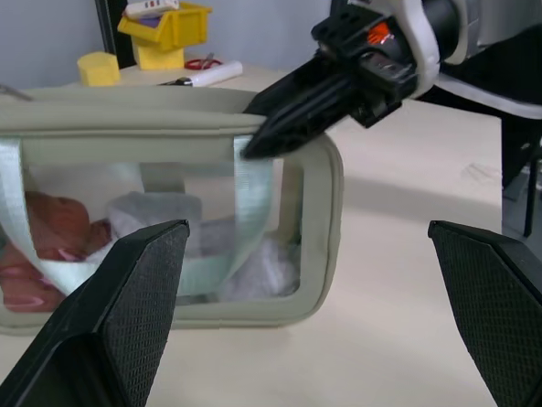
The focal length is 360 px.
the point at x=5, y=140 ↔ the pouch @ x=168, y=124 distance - 86 millimeters
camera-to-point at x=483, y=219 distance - 413 millimeters
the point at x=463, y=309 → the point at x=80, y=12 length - 1067 millimeters
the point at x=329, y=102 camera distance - 193 millimeters
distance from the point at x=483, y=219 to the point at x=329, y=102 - 317 millimeters
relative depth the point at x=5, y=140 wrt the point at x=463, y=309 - 108 millimeters
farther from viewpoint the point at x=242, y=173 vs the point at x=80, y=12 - the point at x=80, y=12
